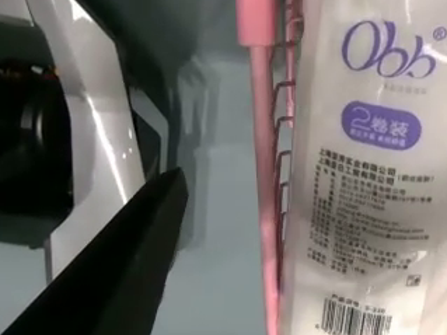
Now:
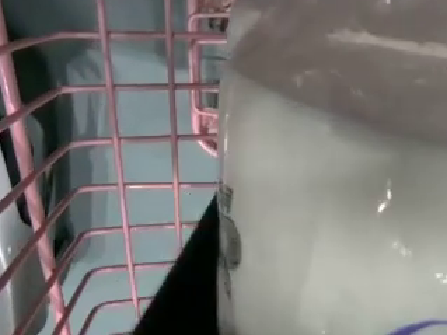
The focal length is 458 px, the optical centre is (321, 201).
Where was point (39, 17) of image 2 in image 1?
[156, 33]
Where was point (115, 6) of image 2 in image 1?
[217, 19]
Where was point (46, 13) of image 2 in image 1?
[161, 29]
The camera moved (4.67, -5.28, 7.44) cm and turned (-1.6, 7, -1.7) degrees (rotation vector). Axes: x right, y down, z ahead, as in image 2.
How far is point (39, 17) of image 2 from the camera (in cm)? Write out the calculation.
Same point in image 1: (156, 33)
Lens distortion: small
Corrected for the turn = (156, 33) rotated by (1.6, -7, 1.7) degrees = (93, 3)
Parallax in x = 93 - 39 = 54 px
Pixels from centre = 93 - 321 = -228 px
Depth = (focal length × move right - pixels from centre × move ahead) / parallax = (458 × 4.67 - (-228) × 7.44) / 54 = (2138.86 - (-1696.32)) / 54 = 3835.18 / 54 = 71.0 cm
